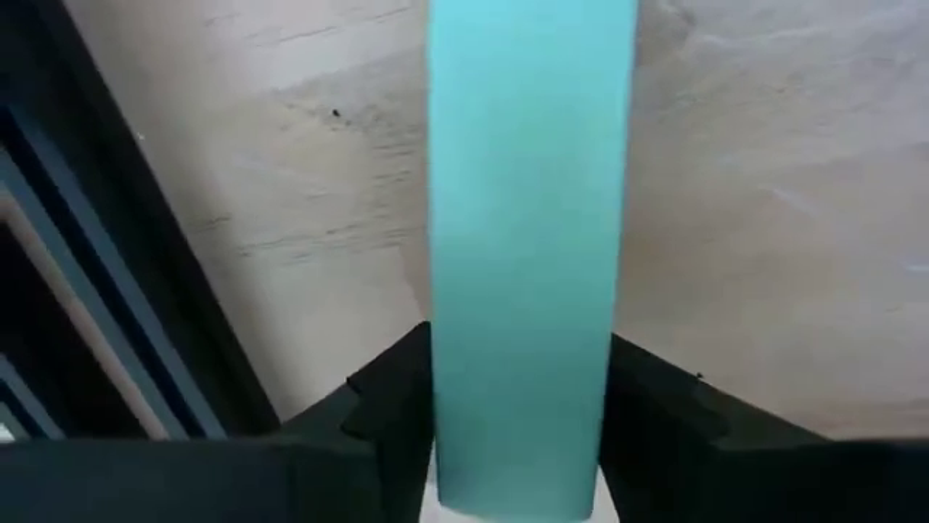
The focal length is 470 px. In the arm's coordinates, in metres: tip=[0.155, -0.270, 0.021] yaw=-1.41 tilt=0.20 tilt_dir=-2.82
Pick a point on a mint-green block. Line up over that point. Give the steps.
Mint-green block: pixel (530, 249)
Where the gripper would land: (511, 347)
Gap right in the image ≈ 0.000 m
Gap up in the image ≈ 0.033 m
Image right, in the arm's axes = (cos(yaw), sin(yaw)) = (cos(-1.41), sin(-1.41)) = (0.160, -0.987)
Image up, in the arm's axes = (-sin(yaw), cos(yaw)) = (0.987, 0.160)
Move = gap right × image right + gap up × image up = 0.000 × (0.160, -0.987) + 0.033 × (0.987, 0.160) = (0.033, 0.005) m
New position = tip + move = (0.155, -0.270) + (0.033, 0.005) = (0.188, -0.265) m
Distance to move = √(0.033² + 0.005²) = 0.033 m
Lined up to begin with (within 0.02 m)? 0.033 ≥ 0.02, so no
